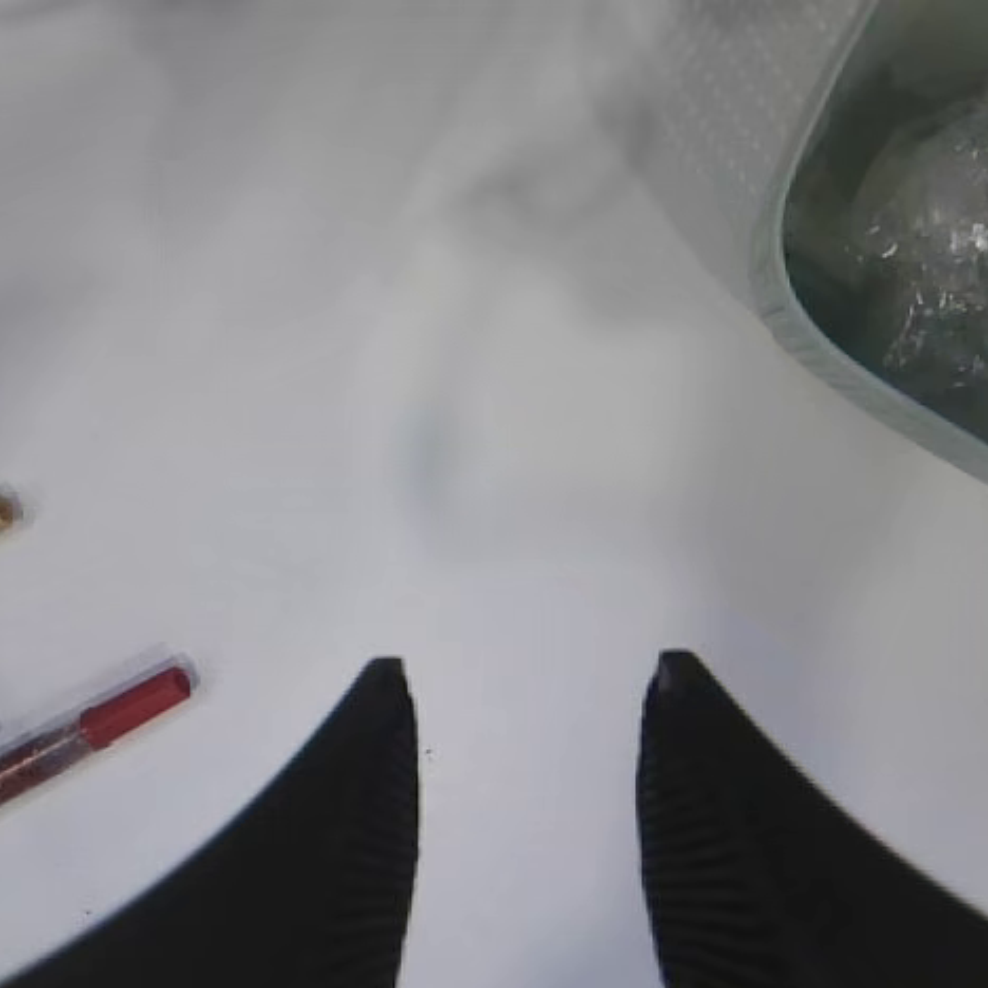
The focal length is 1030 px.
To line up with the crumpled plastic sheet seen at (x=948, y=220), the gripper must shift right.
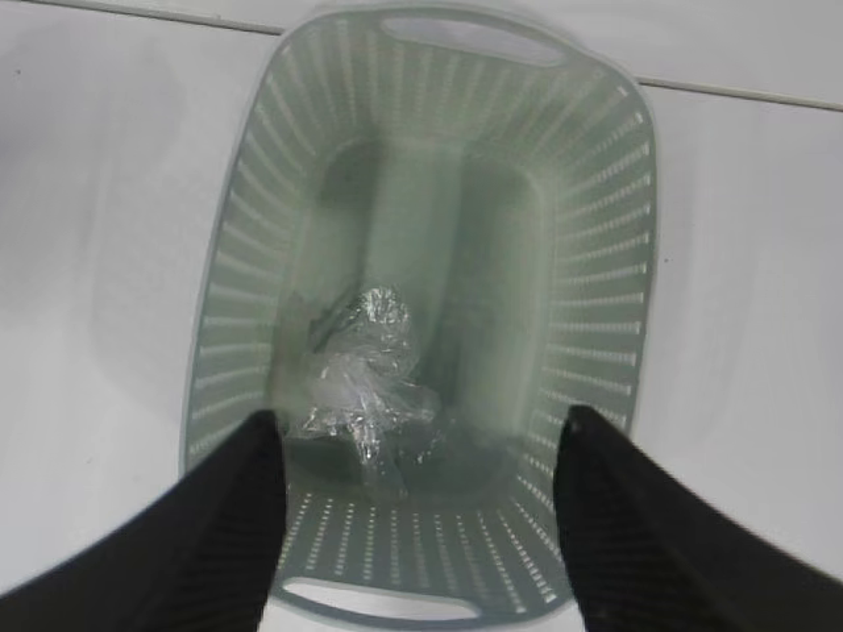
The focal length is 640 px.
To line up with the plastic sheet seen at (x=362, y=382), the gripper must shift left.
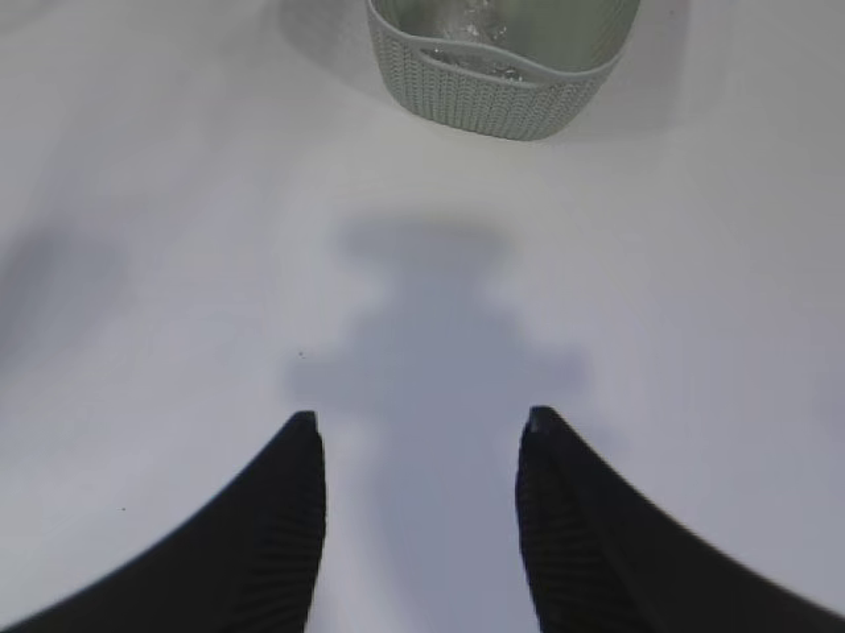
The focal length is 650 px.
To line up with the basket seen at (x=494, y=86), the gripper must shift right.
